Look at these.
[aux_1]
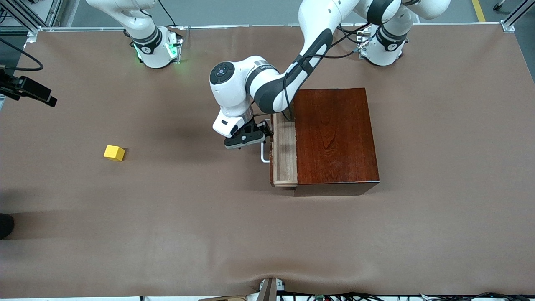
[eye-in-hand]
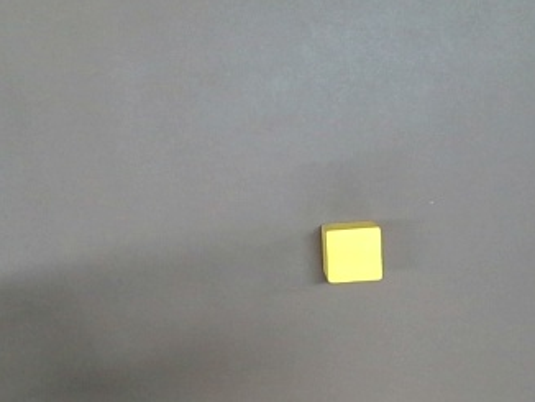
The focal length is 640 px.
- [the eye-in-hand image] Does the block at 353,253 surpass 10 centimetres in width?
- no
